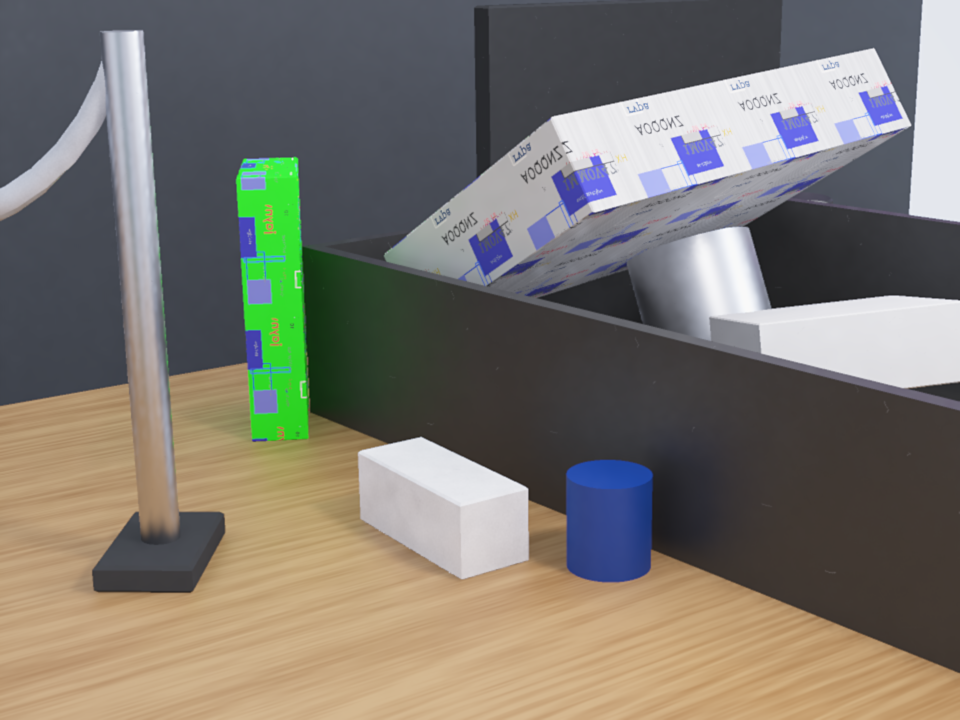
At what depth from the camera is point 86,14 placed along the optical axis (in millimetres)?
3656

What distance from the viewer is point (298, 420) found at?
3.193ft

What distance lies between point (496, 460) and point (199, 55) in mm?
3213

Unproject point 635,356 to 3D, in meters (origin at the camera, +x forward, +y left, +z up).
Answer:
(0.769, -0.082, 0.002)

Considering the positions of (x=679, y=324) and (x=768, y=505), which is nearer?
(x=768, y=505)

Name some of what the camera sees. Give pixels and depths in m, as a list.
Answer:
- box [273, 298]: 0.950 m

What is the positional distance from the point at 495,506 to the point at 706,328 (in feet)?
1.014

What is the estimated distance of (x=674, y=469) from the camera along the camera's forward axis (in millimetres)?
762

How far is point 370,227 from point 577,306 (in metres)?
3.219

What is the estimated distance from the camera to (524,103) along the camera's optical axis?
2.539 meters

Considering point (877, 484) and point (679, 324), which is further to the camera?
point (679, 324)

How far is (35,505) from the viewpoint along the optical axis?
2.840 ft

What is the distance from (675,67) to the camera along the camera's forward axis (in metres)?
2.714

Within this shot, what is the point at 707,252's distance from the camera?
1.010 meters

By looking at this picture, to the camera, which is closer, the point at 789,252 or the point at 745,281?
the point at 745,281

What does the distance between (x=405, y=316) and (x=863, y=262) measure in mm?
395

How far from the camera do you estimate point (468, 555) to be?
0.749 metres

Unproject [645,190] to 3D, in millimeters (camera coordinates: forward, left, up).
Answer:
(840, -95, 98)
